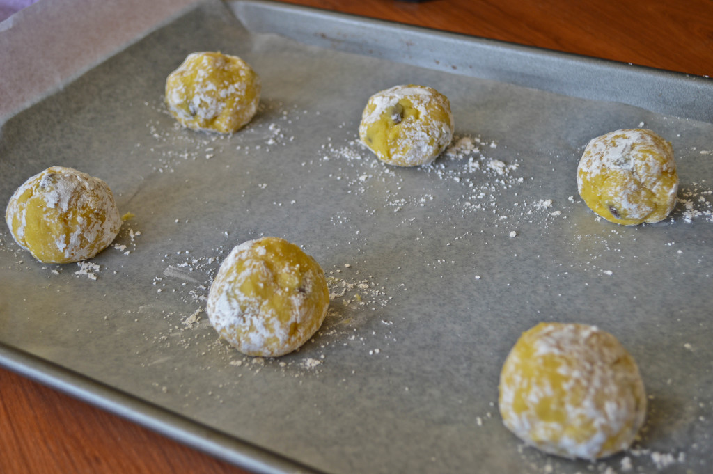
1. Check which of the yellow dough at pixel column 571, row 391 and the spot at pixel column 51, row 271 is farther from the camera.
the spot at pixel column 51, row 271
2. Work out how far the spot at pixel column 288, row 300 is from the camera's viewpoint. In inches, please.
~11.4 in
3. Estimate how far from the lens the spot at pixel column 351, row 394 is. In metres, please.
~0.279 m
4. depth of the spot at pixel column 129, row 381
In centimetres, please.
~28.6 cm
